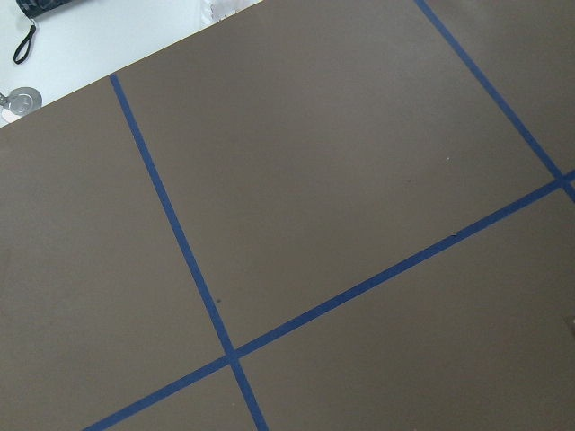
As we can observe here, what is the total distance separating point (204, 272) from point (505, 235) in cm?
32.9

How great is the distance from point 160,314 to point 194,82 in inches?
11.61

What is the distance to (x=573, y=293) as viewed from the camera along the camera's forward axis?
42.3 cm

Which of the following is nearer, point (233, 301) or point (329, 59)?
point (233, 301)

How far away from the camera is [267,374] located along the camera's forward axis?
429 mm

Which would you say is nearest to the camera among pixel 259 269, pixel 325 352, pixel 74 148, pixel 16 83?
pixel 325 352

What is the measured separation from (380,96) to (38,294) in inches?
18.30

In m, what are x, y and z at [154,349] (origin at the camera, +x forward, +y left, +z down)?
(0.447, 0.143, 0.142)

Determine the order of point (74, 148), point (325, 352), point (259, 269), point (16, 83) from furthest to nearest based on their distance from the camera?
1. point (16, 83)
2. point (74, 148)
3. point (259, 269)
4. point (325, 352)

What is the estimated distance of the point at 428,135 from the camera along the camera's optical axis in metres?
0.49

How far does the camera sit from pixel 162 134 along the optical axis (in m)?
0.52

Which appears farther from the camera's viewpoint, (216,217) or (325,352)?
(216,217)

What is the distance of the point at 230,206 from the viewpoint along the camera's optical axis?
48.6cm

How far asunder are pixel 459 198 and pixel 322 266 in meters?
0.17

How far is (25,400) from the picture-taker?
1.457 feet

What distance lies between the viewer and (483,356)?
0.41 m

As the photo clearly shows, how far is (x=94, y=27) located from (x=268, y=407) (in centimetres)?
67.2

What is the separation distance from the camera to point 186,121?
20.65 inches

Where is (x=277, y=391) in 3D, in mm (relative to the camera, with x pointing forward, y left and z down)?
(423, 11, 177)

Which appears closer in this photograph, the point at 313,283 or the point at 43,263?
the point at 313,283

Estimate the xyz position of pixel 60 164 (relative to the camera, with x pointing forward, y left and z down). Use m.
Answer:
(0.524, 0.286, -0.066)

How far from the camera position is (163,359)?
44.3 centimetres

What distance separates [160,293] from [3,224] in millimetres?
224
